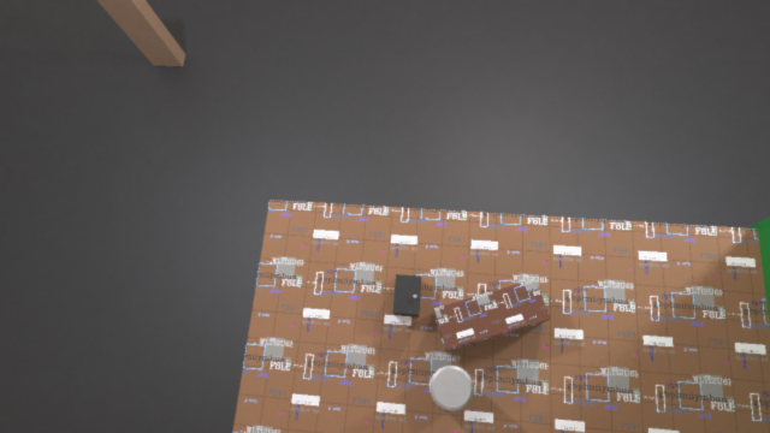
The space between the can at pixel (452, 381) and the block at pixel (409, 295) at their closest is 10 centimeters.
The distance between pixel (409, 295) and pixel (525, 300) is 20 centimeters.
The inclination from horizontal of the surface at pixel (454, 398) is 0 deg.
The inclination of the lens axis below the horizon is 72 deg.
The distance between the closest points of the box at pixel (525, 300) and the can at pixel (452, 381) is 3 centimeters.
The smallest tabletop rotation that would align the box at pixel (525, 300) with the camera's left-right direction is 16 deg.
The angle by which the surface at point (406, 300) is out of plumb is 90 deg.
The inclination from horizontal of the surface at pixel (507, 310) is 0 deg.
